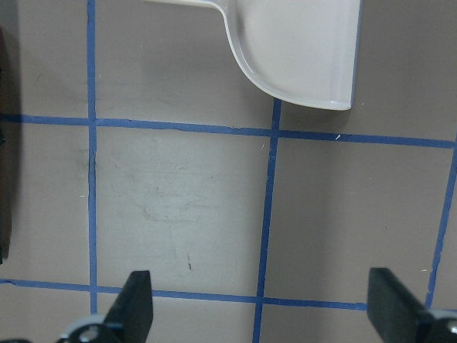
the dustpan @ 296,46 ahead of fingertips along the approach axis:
32.3cm.
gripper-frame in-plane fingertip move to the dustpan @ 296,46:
Right by 5.9cm; up by 14.5cm.
